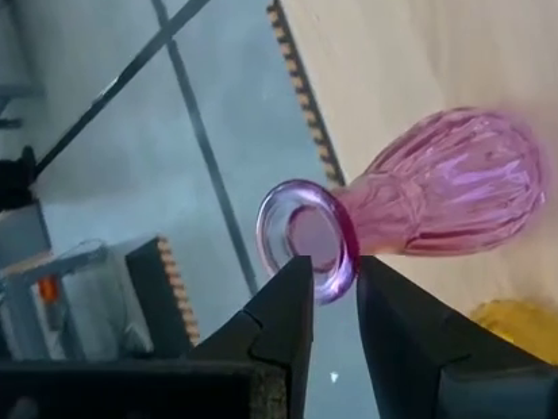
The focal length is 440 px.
[request] If I drew a straight line from the surface at (2, 166) to the surface at (77, 330), how long would it be? In feet, please. Tell me briefly.
[reply] 4.4 ft
[request] Which one is more in the foreground, the surface at (176, 6) or the surface at (2, 166)? Tell me briefly.
[reply] Closer: the surface at (176, 6)
[request] Depth check: is the surface at (465, 42) in front of the surface at (77, 330) from the camera's point of view? Answer yes or no.
[reply] Yes.
